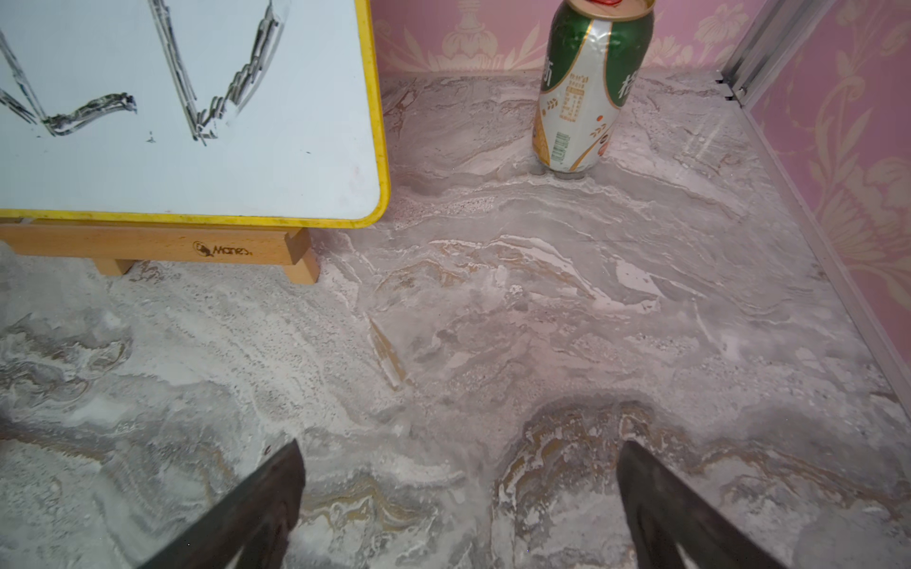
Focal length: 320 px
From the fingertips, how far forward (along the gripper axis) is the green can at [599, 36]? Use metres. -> 0.174 m
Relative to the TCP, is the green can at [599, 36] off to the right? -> yep
